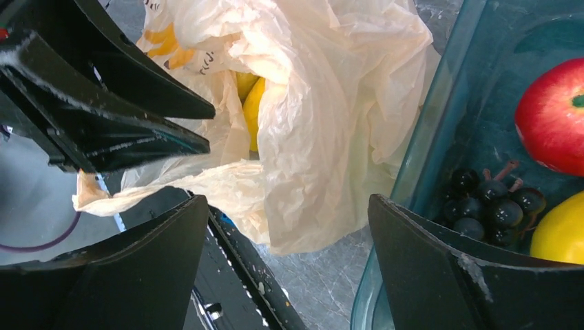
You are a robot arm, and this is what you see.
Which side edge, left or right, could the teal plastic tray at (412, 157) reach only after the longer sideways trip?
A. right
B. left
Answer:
B
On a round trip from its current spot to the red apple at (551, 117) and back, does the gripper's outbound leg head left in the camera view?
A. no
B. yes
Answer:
A
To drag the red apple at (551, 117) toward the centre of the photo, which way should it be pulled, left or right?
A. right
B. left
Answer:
B
